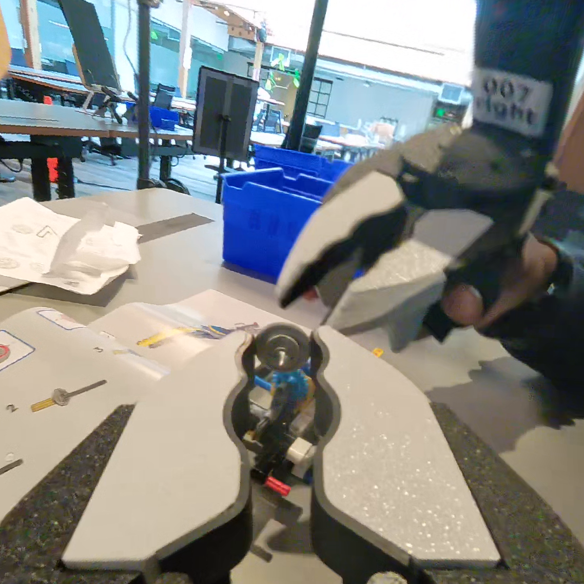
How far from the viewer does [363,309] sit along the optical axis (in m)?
0.174

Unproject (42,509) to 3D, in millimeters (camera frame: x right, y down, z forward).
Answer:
(-43, 37, 64)

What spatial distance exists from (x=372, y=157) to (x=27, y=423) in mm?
227

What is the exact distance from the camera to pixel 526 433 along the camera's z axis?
1.078 feet

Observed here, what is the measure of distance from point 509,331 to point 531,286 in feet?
0.179

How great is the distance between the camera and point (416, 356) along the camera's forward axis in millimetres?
417

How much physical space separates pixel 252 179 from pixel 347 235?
41.4 centimetres

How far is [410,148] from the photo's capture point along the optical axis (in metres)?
0.238

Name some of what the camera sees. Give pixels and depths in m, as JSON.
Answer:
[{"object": "model", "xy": [283, 427], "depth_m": 0.208}, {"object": "blue plastic bin", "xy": [265, 218], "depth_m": 0.499}]

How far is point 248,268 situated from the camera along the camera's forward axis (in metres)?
0.544

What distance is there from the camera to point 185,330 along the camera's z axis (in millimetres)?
327

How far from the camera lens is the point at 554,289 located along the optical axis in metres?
0.317

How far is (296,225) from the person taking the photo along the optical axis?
0.486 metres

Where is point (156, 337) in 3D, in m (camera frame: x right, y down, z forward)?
(-0.102, 0.036, 0.309)
